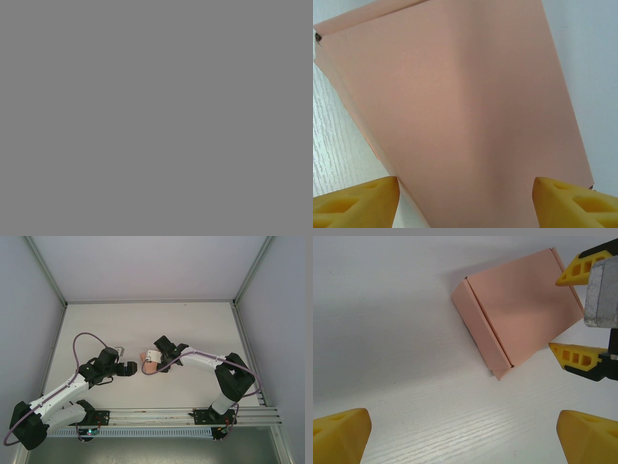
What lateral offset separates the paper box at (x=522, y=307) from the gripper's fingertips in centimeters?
5.9 cm right.
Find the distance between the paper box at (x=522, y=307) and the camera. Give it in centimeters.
19.8 cm.
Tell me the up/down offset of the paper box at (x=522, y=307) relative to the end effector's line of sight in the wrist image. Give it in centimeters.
2.5 cm up.
